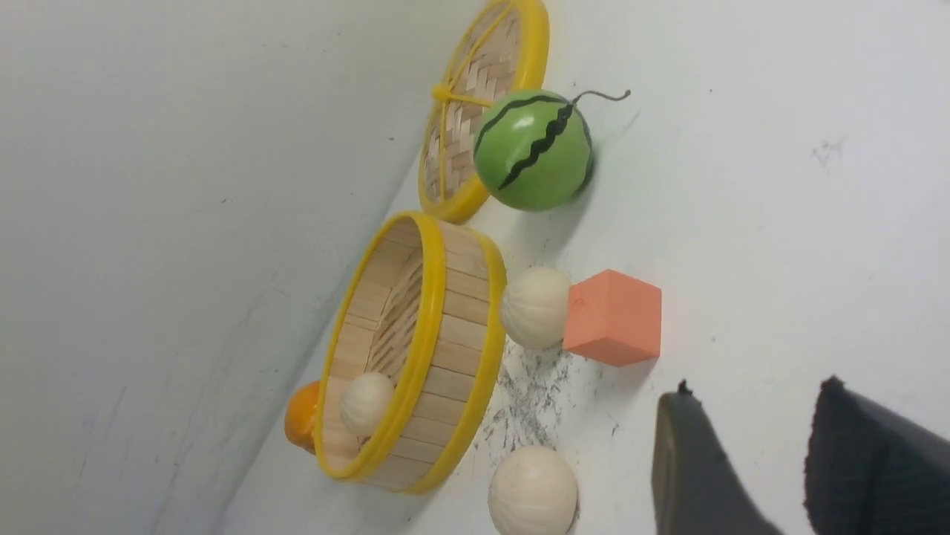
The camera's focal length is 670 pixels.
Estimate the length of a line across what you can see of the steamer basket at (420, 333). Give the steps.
True size ≈ 20.3 cm
Edges: (379, 486), (450, 224)
Size in pixels = √((450 - 379)² + (486 - 224)²) = 271 px
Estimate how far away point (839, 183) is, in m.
0.271
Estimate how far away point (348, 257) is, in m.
0.879
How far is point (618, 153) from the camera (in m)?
0.416
